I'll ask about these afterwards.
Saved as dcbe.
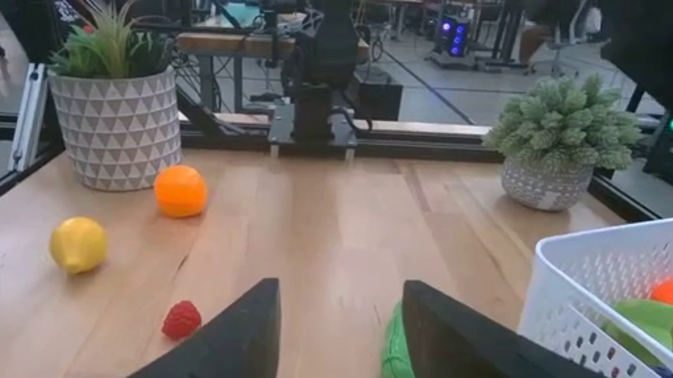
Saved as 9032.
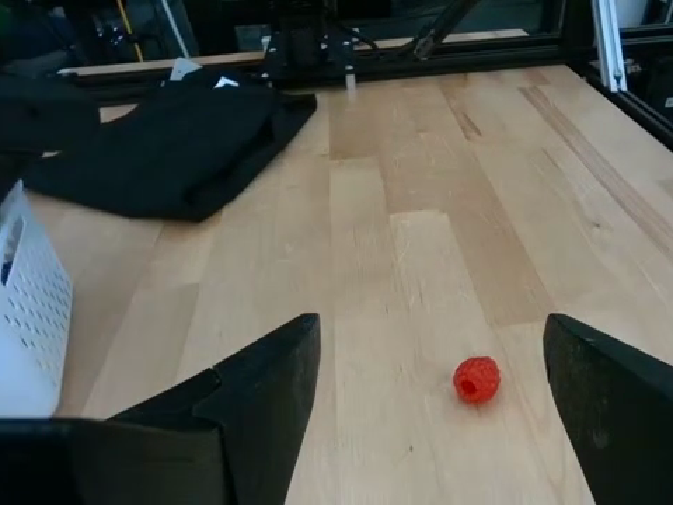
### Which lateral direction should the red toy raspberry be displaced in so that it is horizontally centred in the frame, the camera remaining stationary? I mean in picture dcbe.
right

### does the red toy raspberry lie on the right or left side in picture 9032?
right

